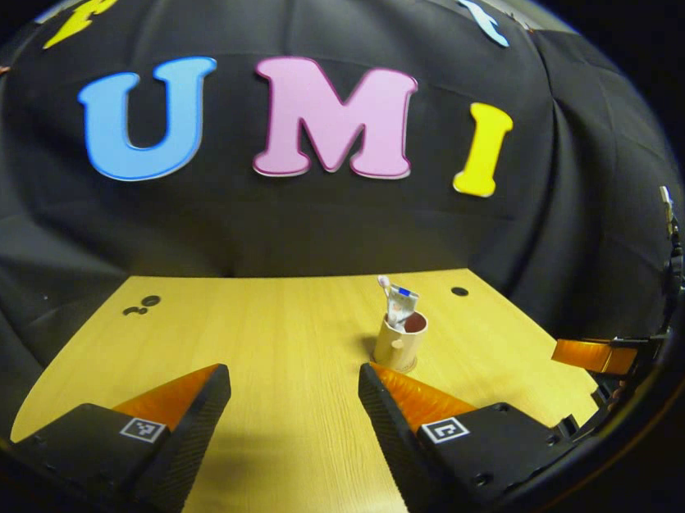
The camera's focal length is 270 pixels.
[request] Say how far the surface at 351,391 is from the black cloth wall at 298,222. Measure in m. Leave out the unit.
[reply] 0.400
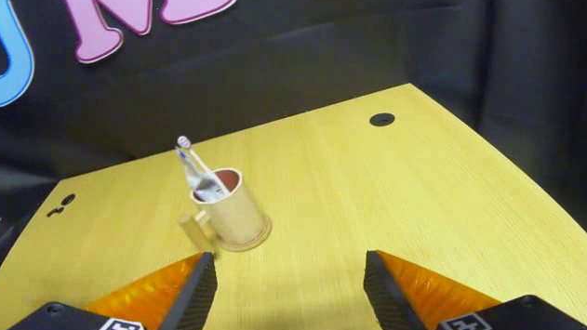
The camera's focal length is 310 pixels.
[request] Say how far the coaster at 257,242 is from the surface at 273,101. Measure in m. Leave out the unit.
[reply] 0.387
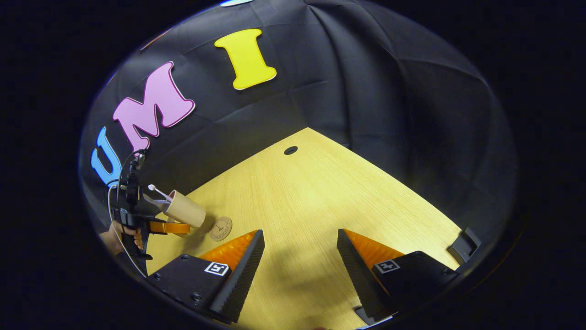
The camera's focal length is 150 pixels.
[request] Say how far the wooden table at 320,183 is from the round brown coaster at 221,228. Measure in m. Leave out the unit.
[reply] 0.296
